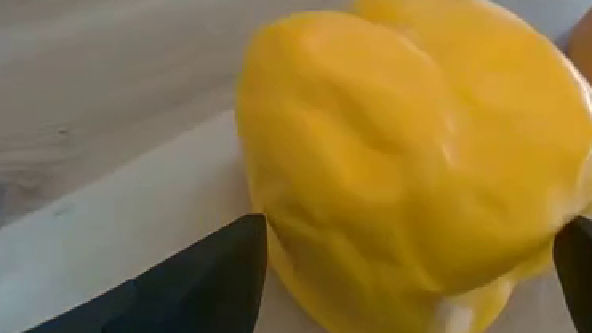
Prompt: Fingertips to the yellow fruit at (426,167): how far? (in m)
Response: About 0.028 meters straight-line.

